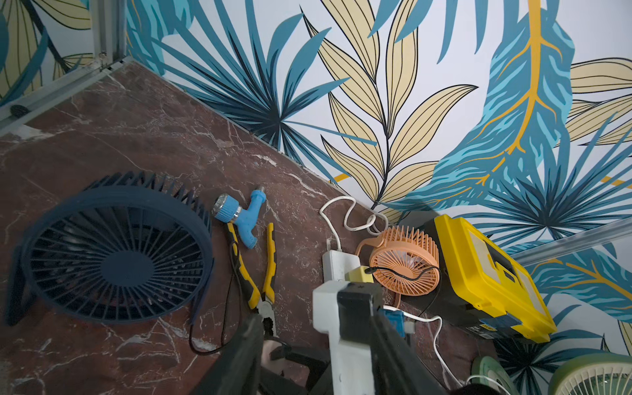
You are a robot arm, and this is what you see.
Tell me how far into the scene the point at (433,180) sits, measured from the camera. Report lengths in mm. 577 mm
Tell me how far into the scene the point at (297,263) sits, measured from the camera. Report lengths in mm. 401 mm
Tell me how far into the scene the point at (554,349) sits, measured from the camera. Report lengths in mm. 621 mm
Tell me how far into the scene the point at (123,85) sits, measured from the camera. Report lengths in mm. 369 mm
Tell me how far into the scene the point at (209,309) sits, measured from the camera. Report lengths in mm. 291 mm
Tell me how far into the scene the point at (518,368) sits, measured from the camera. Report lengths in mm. 657 mm
